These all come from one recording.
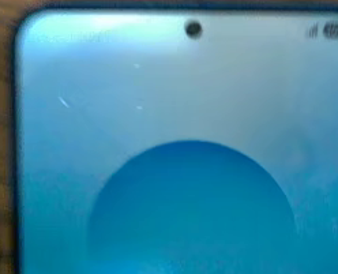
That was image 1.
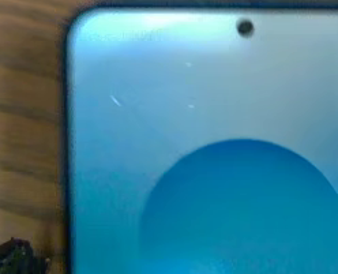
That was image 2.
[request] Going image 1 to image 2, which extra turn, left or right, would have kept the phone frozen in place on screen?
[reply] right
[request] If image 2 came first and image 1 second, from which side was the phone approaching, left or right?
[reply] right
